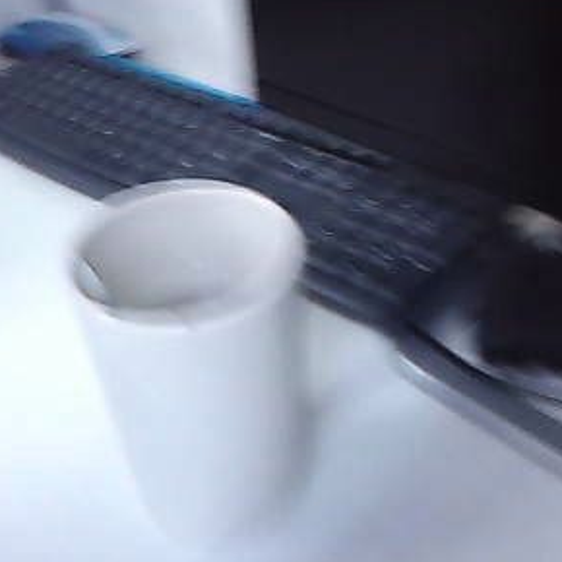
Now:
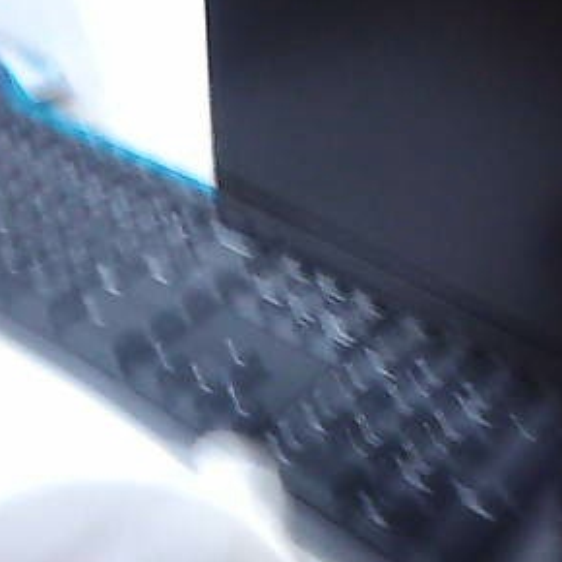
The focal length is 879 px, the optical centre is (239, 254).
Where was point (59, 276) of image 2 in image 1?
[149, 160]
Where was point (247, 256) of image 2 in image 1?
[278, 141]
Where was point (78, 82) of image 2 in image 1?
[149, 44]
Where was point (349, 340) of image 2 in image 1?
[348, 186]
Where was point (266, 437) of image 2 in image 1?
hidden
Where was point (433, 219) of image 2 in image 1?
[383, 76]
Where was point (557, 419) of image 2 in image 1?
[481, 221]
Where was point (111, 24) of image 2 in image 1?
out of view
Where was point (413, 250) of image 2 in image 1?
[374, 100]
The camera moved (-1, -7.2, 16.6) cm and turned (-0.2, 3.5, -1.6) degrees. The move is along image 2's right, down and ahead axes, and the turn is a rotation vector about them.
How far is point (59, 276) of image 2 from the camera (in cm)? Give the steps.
In image 1: (149, 160)
Lens distortion: small
With the camera's turn undone = (149, 160) rotated by (0.2, -3.5, 1.6) degrees = (97, 153)
Disparity in y = 153 - 276 = -123 px
Pixels from centre = 153 - 254 = -101 px
Depth = (focal length × move down - pixels from centre × move ahead) / disparity = (879 × (-7.2) - (-101) × 16.6) / (-123) = (-6328.8 - (-1676.6)) / (-123) = -4652.2 / (-123) = 37.8 cm
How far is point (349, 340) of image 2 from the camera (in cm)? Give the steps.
In image 1: (348, 186)
Lens distortion: small
With the camera's turn undone = (348, 186) rotated by (0.2, -3.5, 1.6) degrees = (296, 186)
Disparity in y = 186 - 340 = -154 px
Pixels from centre = 186 - 254 = -68 px
Depth = (focal length × move down - pixels from centre × move ahead) / disparity = (879 × (-7.2) - (-68) × 16.6) / (-154) = (-6328.8 - (-1128.8)) / (-154) = -5200 / (-154) = 33.8 cm
